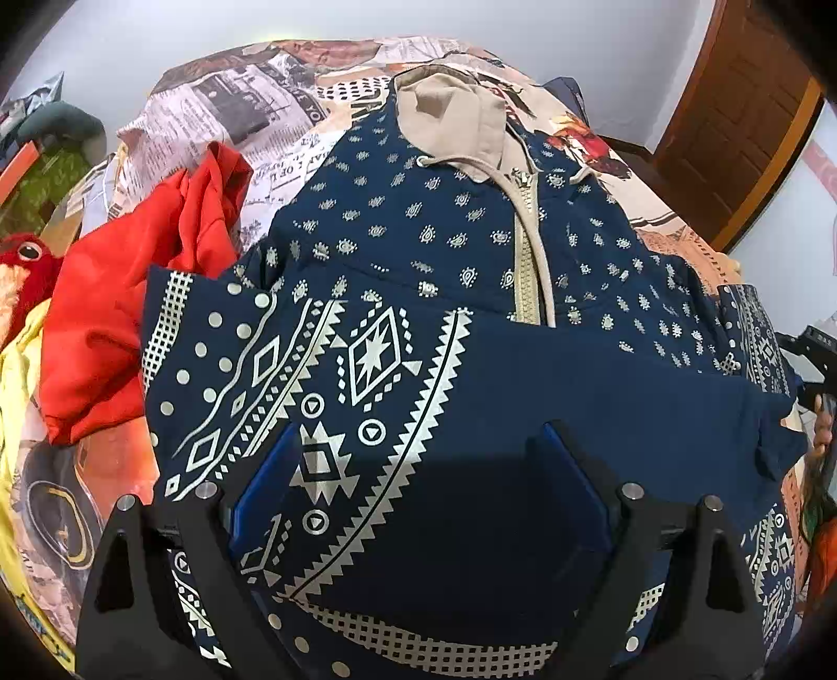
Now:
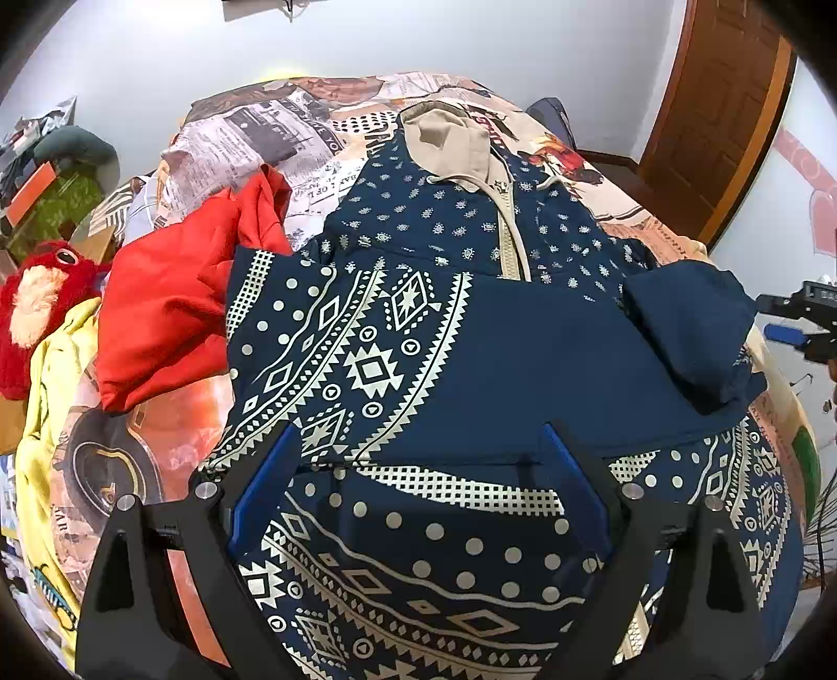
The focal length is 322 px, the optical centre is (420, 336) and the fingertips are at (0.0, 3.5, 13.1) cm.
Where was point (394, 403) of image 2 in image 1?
[345, 516]
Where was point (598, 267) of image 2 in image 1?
[638, 297]
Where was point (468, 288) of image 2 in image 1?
[464, 337]
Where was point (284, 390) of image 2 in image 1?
[209, 471]
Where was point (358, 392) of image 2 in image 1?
[297, 491]
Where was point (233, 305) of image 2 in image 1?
[147, 348]
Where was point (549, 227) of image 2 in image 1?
[579, 237]
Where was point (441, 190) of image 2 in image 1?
[435, 177]
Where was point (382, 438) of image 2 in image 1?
[326, 571]
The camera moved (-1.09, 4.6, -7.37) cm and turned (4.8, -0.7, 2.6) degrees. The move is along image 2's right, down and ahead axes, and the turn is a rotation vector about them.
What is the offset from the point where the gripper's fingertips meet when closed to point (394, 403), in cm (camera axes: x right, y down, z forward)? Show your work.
Same point in image 1: (345, 516)
Lens distortion: too large to triangulate
Depth by eye ≈ 18.1 cm
Right of the camera = (x − centre x) × depth / focal length = (394 − 420) × 18.1 / 322 = -1.5 cm
Down from the camera = (y − centre y) × depth / focal length = (403 − 336) × 18.1 / 322 = 3.8 cm
From the fingertips = (right, down, depth) − fingertips = (-1.5, 3.8, 18.1) − (0.0, 3.5, 13.1) = (-1.5, 0.3, 5.0) cm
Between the fingers? no
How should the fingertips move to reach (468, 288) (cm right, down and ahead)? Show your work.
Same point in image 1: (464, 337)
Lens distortion: small
Without the rotation = (464, 337) rotated by (-4.8, 0.7, -2.6) degrees = (469, 362)
Parallax in y = 362 − 288 = 74 px
Pixels from centre = 362 − 336 = 26 px
Depth = (focal length × move down − pixels from centre × move ahead) / parallax = (322 × 4.6 − 26 × (-7.37)) / 74 = (1481.2 − (-191.62)) / 74 = 1672.82 / 74 = 22.6 cm
Right of the camera = (x − centre x) × depth / focal length = (468 − 420) × 22.6 / 322 = 3.4 cm
Down from the camera = (y − centre y) × depth / focal length = (288 − 336) × 22.6 / 322 = -3.4 cm
From the fingertips = (right, down, depth) − fingertips = (3.4, -3.4, 22.6) − (0.0, 3.5, 13.1) = (3.4, -6.9, 9.5) cm
Between the fingers? no
